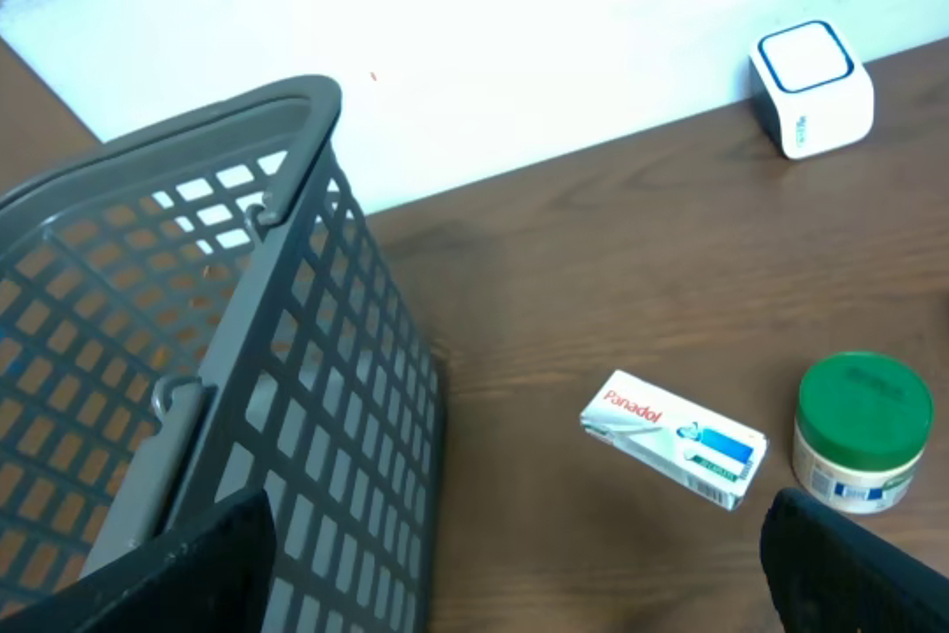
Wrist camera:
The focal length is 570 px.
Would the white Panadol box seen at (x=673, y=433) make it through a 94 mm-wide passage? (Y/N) Y.
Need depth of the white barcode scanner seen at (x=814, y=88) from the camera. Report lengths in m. It's about 0.541 m away.
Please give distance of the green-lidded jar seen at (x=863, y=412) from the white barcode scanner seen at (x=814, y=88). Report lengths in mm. About 369 mm, straight-line.
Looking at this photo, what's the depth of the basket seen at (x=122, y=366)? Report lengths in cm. About 45.8 cm from the camera.
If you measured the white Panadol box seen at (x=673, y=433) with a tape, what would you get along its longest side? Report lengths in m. Around 0.121 m long.
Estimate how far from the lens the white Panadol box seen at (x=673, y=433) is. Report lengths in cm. Roughly 39.2 cm from the viewpoint.
